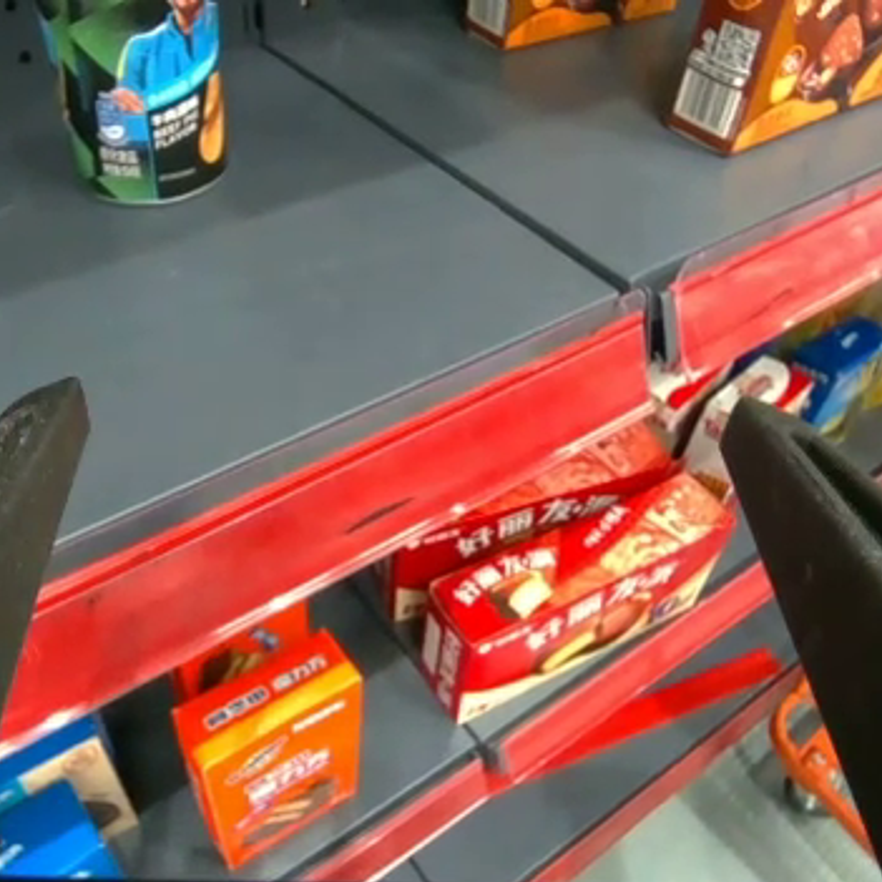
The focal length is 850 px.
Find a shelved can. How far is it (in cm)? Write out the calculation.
Location: (134, 49)
Opposite edges: (61, 104), (222, 95)
Apparent size = √((222 − 61)² + (104 − 95)²) = 161 px
Physical size ≈ 6.2 cm
Depth = focal length × physical size / apparent size = 850 × 6.2 / 161 = 32.7 cm
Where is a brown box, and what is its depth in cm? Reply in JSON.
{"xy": [795, 59], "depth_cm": 35.9}
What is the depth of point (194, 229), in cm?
34.0
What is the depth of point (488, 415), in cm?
28.3
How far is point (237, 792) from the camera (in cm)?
48.3
